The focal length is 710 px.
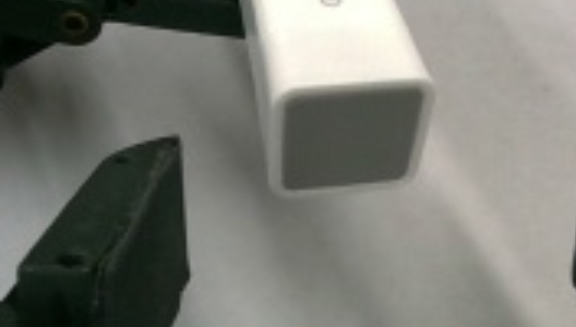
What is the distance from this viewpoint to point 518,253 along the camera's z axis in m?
0.143

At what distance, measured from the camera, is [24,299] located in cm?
6.7

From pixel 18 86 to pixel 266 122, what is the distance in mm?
116

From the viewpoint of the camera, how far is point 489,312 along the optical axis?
0.456 feet

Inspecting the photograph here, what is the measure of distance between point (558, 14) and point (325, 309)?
9.0 centimetres

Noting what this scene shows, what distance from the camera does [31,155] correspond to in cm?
17.4

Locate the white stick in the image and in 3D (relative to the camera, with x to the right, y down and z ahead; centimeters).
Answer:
[332, 21], at (0.6, -1.8, 9.0)

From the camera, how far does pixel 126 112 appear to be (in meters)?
0.176

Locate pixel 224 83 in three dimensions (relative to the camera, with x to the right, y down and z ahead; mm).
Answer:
(-15, -20, 175)

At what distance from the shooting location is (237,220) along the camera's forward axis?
157mm

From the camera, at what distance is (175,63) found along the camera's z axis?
0.591 feet

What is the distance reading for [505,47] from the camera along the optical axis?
166 millimetres

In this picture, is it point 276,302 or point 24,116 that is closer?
point 276,302

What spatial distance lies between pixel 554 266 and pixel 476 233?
0.017 m

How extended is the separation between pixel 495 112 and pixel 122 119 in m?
0.089

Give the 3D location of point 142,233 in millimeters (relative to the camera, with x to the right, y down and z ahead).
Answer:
(-15, 7, 77)

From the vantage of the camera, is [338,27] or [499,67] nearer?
[338,27]

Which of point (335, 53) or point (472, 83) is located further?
point (472, 83)
